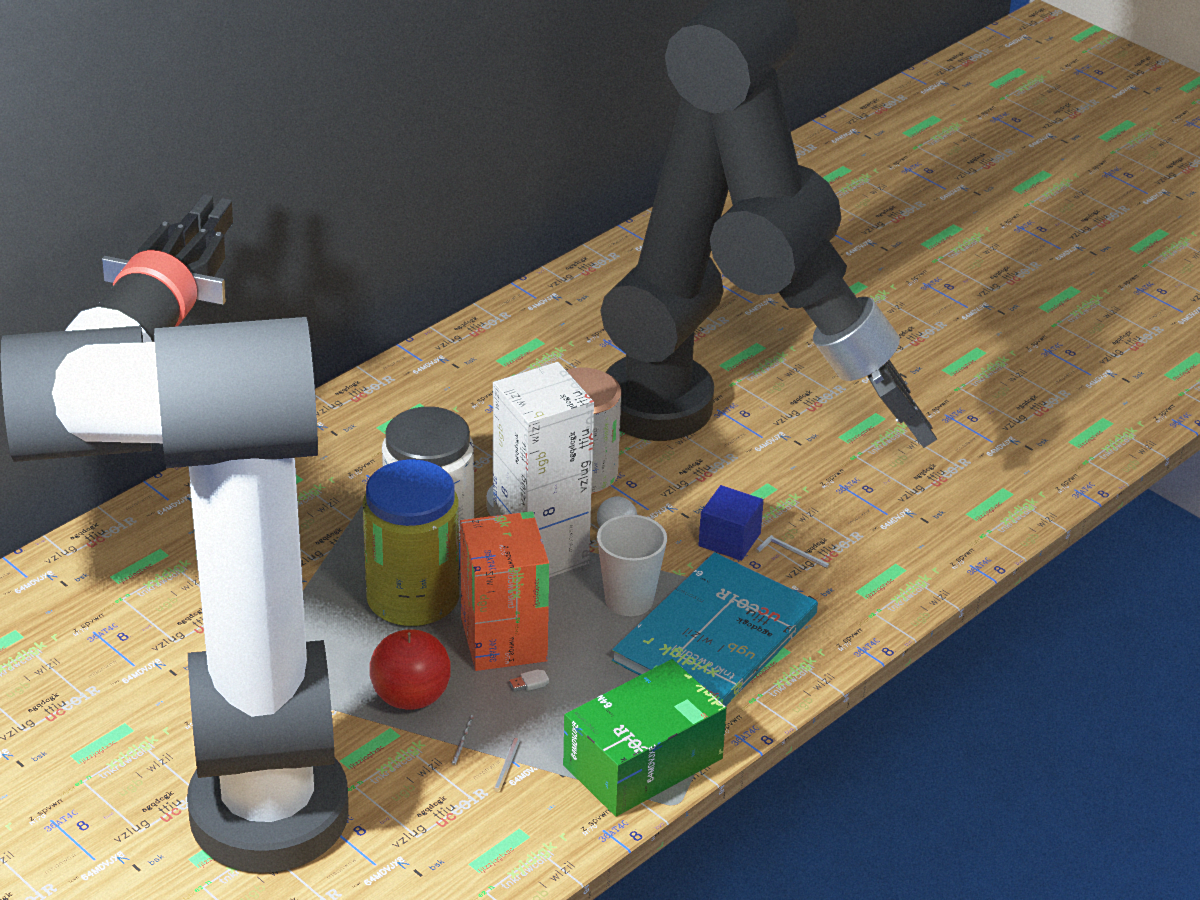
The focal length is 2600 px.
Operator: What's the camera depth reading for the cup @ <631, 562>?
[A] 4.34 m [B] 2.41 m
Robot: B
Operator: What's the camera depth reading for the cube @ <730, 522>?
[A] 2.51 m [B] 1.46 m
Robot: A
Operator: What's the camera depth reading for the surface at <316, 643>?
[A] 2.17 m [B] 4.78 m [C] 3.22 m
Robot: A
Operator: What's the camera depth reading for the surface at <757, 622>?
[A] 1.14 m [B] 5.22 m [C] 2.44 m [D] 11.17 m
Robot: C
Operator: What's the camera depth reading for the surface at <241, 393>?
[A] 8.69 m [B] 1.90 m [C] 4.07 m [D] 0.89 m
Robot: B
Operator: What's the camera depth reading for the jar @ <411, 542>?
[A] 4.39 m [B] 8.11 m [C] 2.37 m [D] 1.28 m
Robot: C
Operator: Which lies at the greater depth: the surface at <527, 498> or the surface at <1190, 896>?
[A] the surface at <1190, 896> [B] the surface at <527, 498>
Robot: A
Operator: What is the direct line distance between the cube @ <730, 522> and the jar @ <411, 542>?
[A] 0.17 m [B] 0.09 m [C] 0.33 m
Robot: C
